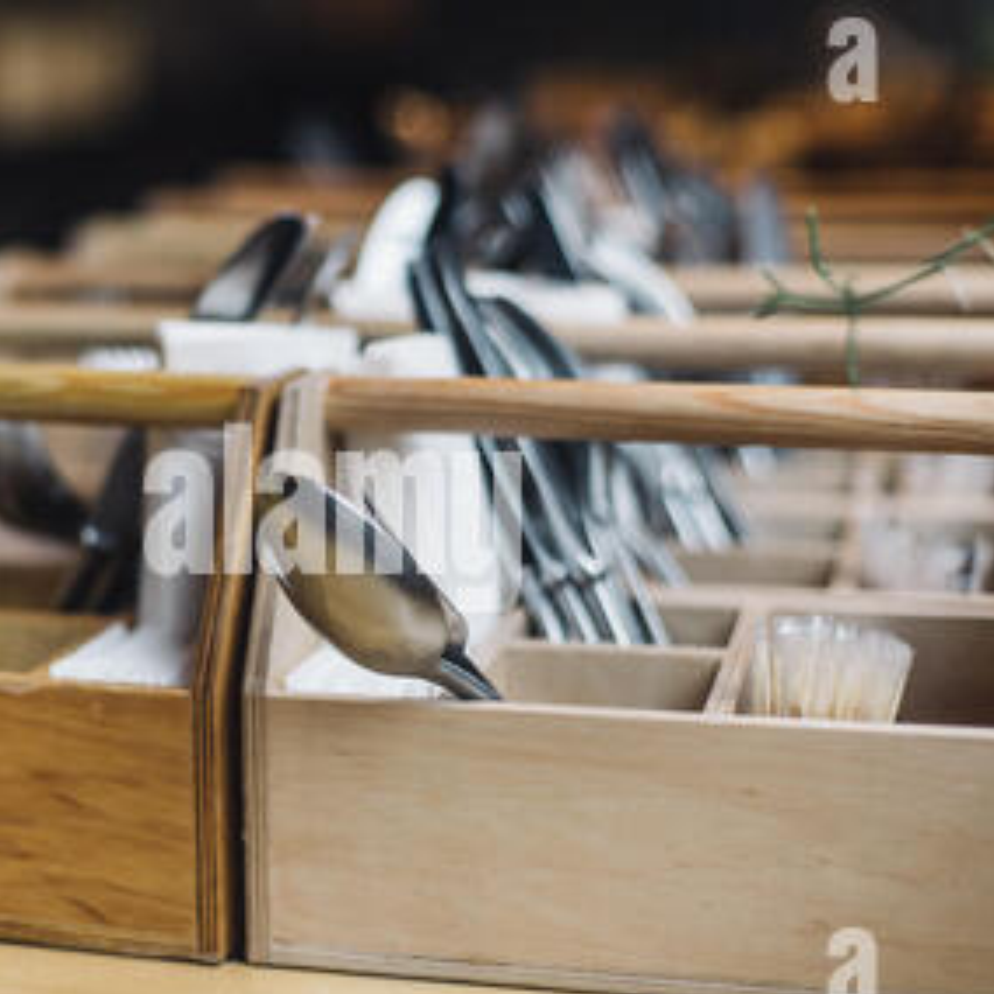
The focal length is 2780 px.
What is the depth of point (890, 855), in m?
0.703
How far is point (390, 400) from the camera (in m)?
0.757
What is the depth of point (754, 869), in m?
0.711
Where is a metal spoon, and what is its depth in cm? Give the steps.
Pixel: (131, 456)
Opposite edges: (71, 610), (281, 215)
Span in the image = √((281 − 71)² + (610 − 215)²) = 447 px
True span ≈ 14.0 cm
Distance = focal length × true span ÷ span in the image = 2780 × 14.0 ÷ 447 = 87.1 cm
